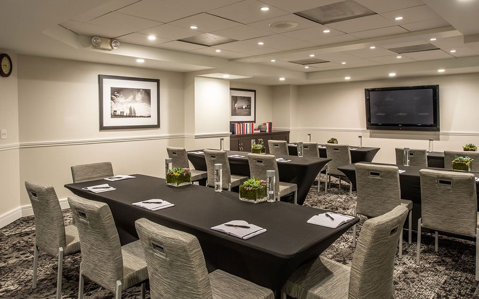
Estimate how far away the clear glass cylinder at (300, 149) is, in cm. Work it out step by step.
Edge pixels: (300, 141), (300, 157)
True size: about 24.2 cm
Apparent size = 157 - 141 = 16 px
Focal length: about 350 px
Distance = focal length * true size / apparent size = 350 * 24.2 / 16 = 529.4 cm
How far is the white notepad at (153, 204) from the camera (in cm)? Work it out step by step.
Edge pixels: (132, 203), (174, 205)
True size: about 31.3 cm
Apparent size = sqrt((174 - 132)^2 + (205 - 203)^2) = 42 px
Distance = focal length * true size / apparent size = 350 * 31.3 / 42 = 260.8 cm
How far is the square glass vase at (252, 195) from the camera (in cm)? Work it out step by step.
Edge pixels: (239, 193), (266, 194)
True size: about 21.0 cm
Apparent size = sqrt((266 - 239)^2 + (194 - 193)^2) = 27 px
Distance = focal length * true size / apparent size = 350 * 21.0 / 27 = 272.2 cm
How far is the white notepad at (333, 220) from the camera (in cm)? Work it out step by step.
Edge pixels: (306, 222), (354, 217)
True size: about 29.8 cm
Apparent size = sqrt((354 - 306)^2 + (222 - 217)^2) = 48 px
Distance = focal length * true size / apparent size = 350 * 29.8 / 48 = 217.3 cm
